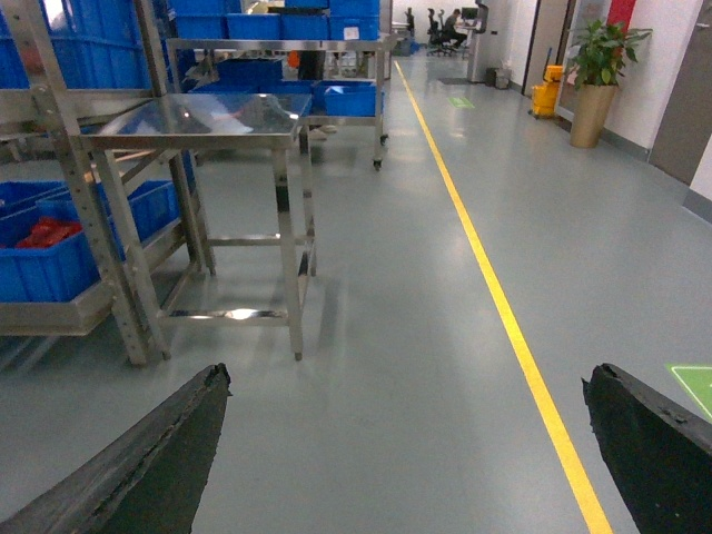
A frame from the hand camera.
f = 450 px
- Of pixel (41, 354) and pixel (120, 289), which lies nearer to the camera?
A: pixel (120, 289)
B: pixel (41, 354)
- A
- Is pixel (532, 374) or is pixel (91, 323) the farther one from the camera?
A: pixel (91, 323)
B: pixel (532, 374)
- B
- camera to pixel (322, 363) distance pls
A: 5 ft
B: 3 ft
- A
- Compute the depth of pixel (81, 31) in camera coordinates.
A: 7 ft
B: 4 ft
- B
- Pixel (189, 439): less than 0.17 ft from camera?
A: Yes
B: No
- B
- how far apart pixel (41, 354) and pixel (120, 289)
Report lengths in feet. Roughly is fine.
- 2 ft
